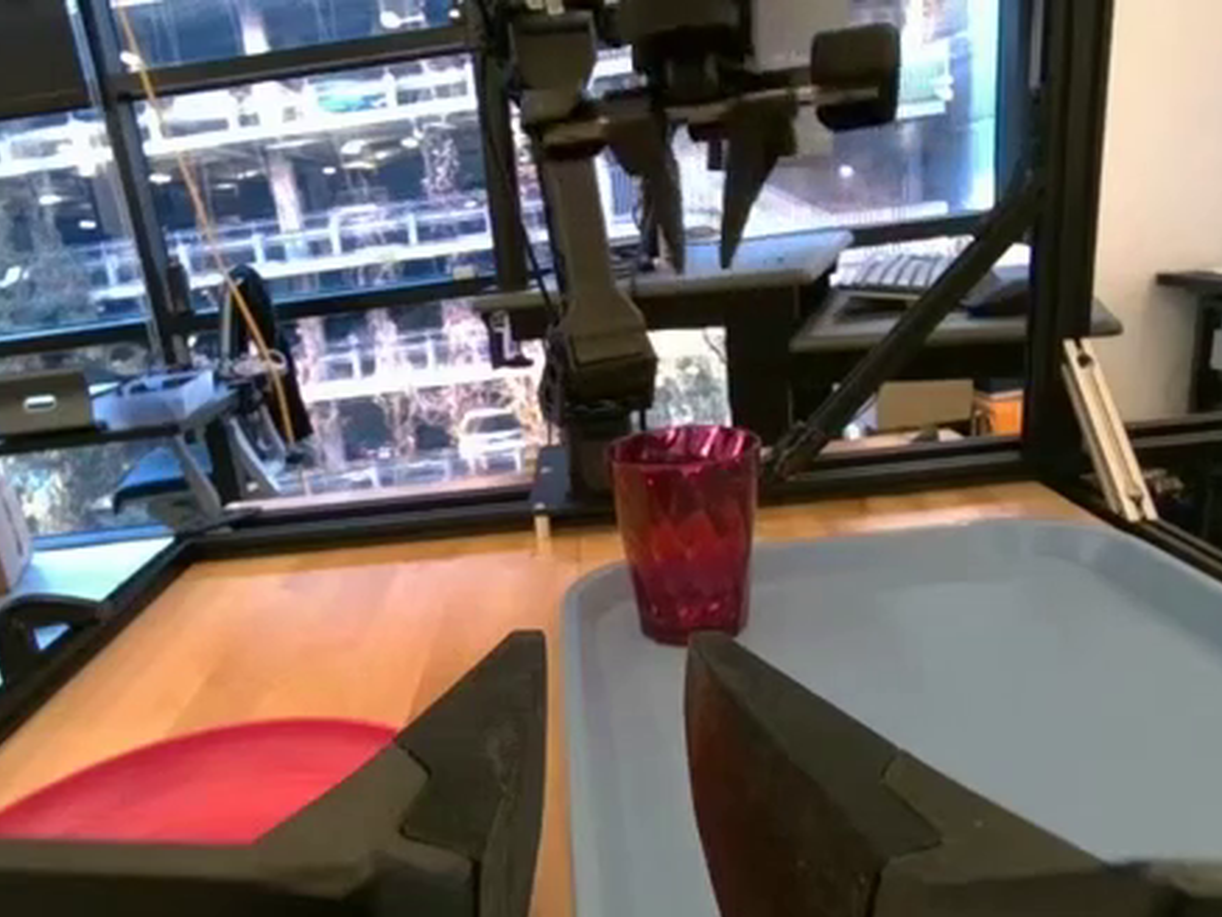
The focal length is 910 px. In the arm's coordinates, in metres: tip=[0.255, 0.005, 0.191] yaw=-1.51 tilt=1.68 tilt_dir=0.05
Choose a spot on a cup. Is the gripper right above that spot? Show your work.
Cup: pixel (703, 591)
Where the gripper would land: below the image
Offset right in the image ≈ 0.077 m
Offset up in the image ≈ 0.402 m
Image right, in the arm's axes = (cos(yaw), sin(yaw)) = (cos(-1.51), sin(-1.51)) = (0.061, -0.998)
Image up, in the arm's axes = (-sin(yaw), cos(yaw)) = (0.998, 0.061)
Move = offset right × image right + offset up × image up = 0.077 × (0.061, -0.998) + 0.402 × (0.998, 0.061) = (0.406, -0.052) m
Target = tip + move = (0.255, 0.005) + (0.406, -0.052) = (0.661, -0.047) m
Length of the move = √(0.406² + (-0.052)²) = 0.409 m
Lined up (within 0.02 m)? 0.409 ≥ 0.02, so no
